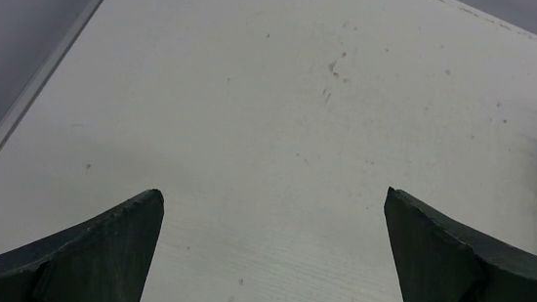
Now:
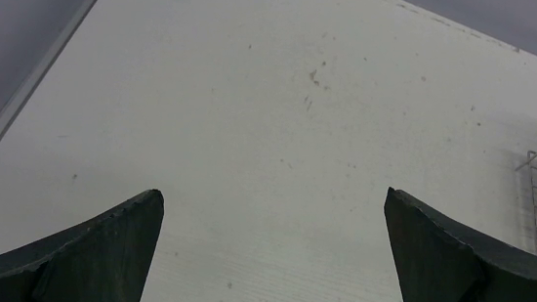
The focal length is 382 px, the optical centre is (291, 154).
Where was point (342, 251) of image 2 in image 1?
[356, 250]
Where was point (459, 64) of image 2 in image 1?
[486, 57]
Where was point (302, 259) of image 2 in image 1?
[315, 257]
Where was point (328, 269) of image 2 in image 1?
[342, 268]
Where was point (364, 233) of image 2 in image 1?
[380, 232]
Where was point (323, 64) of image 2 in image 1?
[343, 54]
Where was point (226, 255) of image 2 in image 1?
[238, 251]
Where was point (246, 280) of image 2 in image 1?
[258, 276]
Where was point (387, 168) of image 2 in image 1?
[406, 165]
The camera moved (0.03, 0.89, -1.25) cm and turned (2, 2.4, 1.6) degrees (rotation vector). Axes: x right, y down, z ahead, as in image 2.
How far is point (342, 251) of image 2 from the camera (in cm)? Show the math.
Match in image 1: (356, 250)
Lens distortion: small
With the camera's turn undone = (356, 250) rotated by (-2, -2.4, -1.6) degrees = (343, 262)
Disparity in y = 262 - 251 = 11 px
Pixels from centre = 262 - 154 = 108 px
Depth = (focal length * move down - pixels from centre * move ahead) / disparity = (382 * 0.89 - 108 * (-1.25)) / 11 = (339.98 - (-135)) / 11 = 474.98 / 11 = 43.2 cm
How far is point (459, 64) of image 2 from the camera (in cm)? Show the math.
Match in image 1: (486, 57)
Lens distortion: small
With the camera's turn undone = (486, 57) rotated by (-2, -2.4, -1.6) degrees = (462, 68)
Disparity in y = 68 - 64 = 4 px, too small to triangulate
Depth ≈ 62.3 cm
